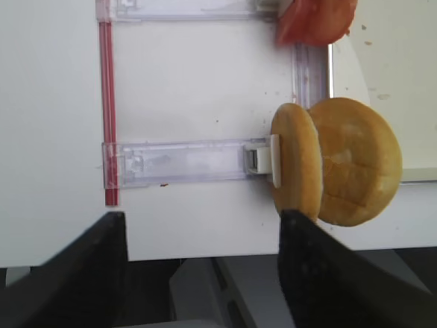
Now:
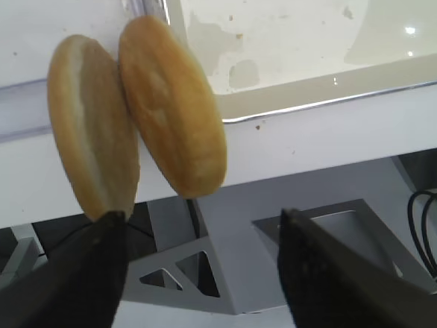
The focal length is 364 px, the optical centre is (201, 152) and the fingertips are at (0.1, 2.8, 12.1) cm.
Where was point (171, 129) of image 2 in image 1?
[355, 160]
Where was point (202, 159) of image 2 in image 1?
[387, 175]
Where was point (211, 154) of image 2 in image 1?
[393, 173]
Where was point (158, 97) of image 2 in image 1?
[349, 139]
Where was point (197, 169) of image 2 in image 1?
[381, 183]
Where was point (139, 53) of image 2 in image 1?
[330, 117]
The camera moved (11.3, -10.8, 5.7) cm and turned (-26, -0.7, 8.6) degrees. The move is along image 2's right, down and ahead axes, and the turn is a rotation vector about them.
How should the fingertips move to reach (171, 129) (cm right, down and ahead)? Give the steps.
Same point in image 1: (355, 160)
Lens distortion: small
Corrected for the turn = (355, 160) rotated by (26, 0.7, -8.6) degrees = (365, -44)
Shift in x = 365 - 171 = 194 px
Pixels from centre = 365 - 201 = 164 px
Depth = (focal length × move right - pixels from centre × move ahead) / shift = (364 × 11.3 - 164 × 5.7) / 194 = (4113.2 - 934.8) / 194 = 3178.4 / 194 = 16.4 cm
Right of the camera = (x - centre x) × depth / focal length = (171 - 201) × 16.4 / 364 = -1.4 cm
Down from the camera = (y - centre y) × depth / focal length = (129 - 152) × 16.4 / 364 = -1.0 cm
From the fingertips = (right, down, depth) - fingertips = (-1.4, -1.0, 16.4) - (0.1, 2.8, 12.1) = (-1.5, -3.8, 4.3) cm
Would closing now pinch that exact spot? no
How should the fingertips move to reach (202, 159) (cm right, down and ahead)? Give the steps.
Same point in image 1: (387, 175)
Lens distortion: small
Corrected for the turn = (387, 175) rotated by (26, 0.7, -8.6) degrees = (400, -31)
Shift in x = 400 - 202 = 198 px
Pixels from centre = 400 - 201 = 199 px
Depth = (focal length × move right - pixels from centre × move ahead) / shift = (364 × 11.3 - 199 × 5.7) / 198 = (4113.2 - 1134.3) / 198 = 2978.9 / 198 = 15.0 cm
Right of the camera = (x - centre x) × depth / focal length = (202 - 201) × 15.0 / 364 = 0.0 cm
Down from the camera = (y - centre y) × depth / focal length = (159 - 152) × 15.0 / 364 = 0.3 cm
From the fingertips = (right, down, depth) - fingertips = (0.0, 0.3, 15.0) - (0.1, 2.8, 12.1) = (-0.1, -2.5, 2.9) cm
Would closing now pinch that exact spot? no
